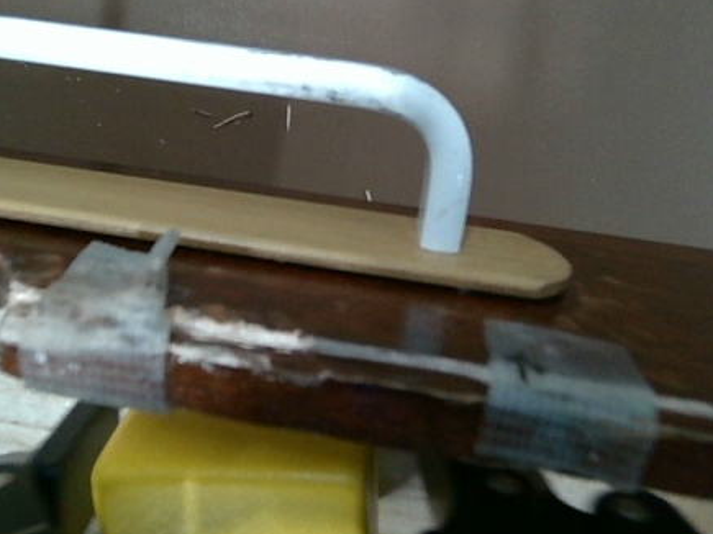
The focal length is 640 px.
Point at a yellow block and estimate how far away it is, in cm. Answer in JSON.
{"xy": [240, 506], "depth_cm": 11.2}
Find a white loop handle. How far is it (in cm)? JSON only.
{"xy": [200, 74], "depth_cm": 10.9}
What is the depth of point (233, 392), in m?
0.083
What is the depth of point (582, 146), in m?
0.254
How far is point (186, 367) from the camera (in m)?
0.082
